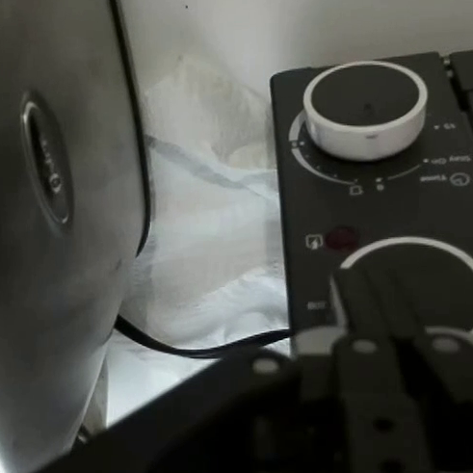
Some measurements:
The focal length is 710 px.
**Question:** To slide the top knob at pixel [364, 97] to the horizontal centre of the photo, which way should it move, right or left?
**Answer:** left

**Question:** Is there more horizontal room between the top knob and the left edge of the photo than between it and the right edge?
**Answer:** yes

